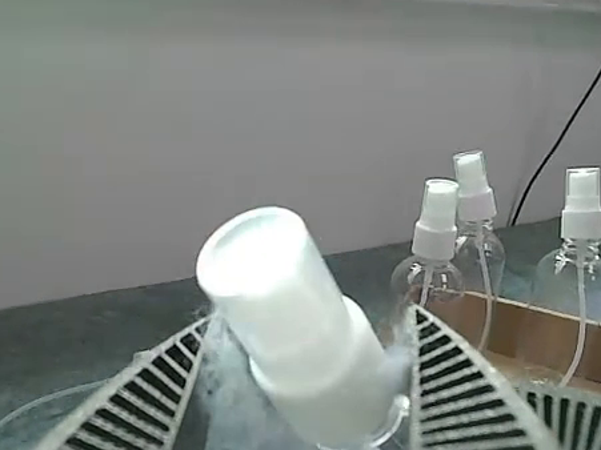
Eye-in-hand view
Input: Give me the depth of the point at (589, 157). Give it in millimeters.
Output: 753 mm
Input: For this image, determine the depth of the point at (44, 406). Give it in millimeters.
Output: 343 mm
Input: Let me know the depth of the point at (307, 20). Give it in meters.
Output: 0.502 m
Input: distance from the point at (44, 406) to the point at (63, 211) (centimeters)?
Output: 16.0 cm
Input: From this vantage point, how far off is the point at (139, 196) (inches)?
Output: 18.7 in
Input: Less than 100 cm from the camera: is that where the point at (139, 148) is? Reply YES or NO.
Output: YES
